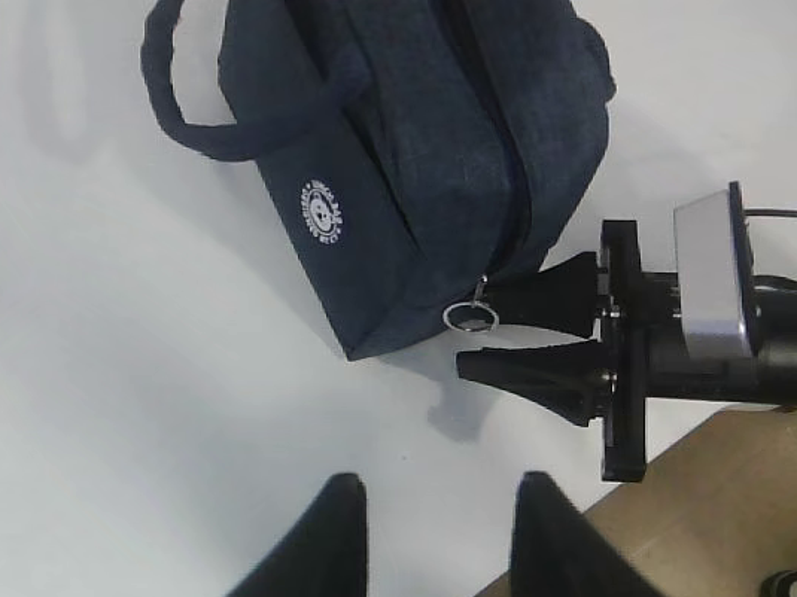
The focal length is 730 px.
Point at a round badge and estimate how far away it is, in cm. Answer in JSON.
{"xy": [319, 206], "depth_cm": 38.2}
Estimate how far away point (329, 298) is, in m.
0.424
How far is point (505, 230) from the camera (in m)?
0.333
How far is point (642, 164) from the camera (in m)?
0.560
